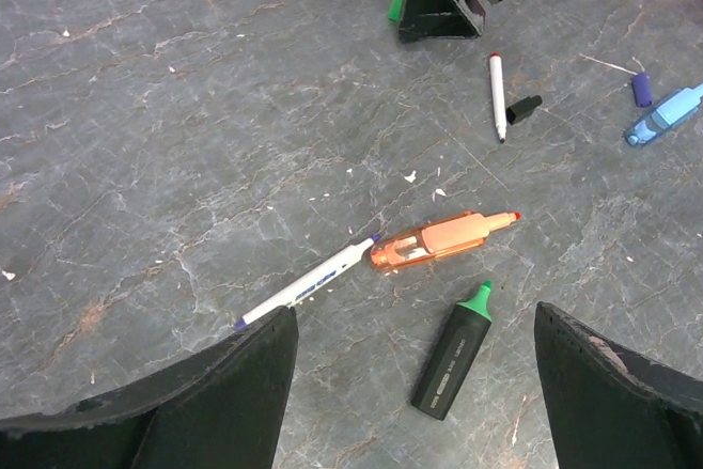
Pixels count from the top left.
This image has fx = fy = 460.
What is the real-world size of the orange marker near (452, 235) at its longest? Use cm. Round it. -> 12 cm
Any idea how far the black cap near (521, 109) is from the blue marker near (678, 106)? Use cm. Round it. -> 15 cm
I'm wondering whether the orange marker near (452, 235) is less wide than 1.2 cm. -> no
